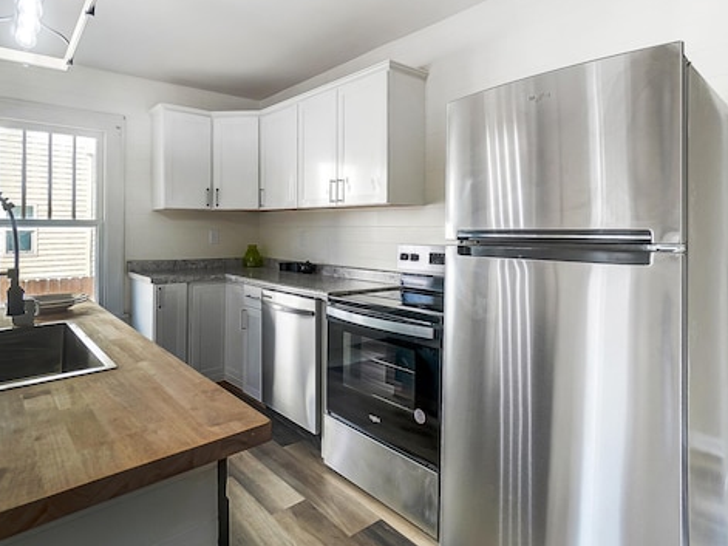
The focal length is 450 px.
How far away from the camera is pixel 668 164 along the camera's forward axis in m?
1.18

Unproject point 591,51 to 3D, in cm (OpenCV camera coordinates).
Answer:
(103, -101, 204)

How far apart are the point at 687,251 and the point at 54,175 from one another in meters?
3.88

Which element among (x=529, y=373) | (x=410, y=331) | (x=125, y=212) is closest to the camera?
(x=529, y=373)

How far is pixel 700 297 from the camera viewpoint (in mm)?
1351

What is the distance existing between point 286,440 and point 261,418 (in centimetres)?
205

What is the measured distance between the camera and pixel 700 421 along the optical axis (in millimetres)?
1332

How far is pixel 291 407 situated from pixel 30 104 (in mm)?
2854

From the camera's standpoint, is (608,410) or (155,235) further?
(155,235)

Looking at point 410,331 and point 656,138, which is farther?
point 410,331

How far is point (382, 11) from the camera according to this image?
2.53m

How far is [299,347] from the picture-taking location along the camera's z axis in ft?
8.86

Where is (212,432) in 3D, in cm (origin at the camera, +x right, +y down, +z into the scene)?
(-28, 29, 83)

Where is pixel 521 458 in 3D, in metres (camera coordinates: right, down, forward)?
(0.50, 0.59, 1.49)

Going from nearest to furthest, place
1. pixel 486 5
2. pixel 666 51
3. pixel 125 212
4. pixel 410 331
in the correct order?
1. pixel 666 51
2. pixel 410 331
3. pixel 486 5
4. pixel 125 212

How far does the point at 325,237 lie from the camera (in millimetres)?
3571

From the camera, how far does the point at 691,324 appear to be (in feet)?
4.16

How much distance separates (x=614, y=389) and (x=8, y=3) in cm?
338

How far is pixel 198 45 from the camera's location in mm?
2955

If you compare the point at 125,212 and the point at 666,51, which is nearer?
the point at 666,51

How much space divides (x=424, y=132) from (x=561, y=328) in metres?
1.75

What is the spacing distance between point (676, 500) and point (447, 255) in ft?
3.11

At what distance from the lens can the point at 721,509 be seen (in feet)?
4.97
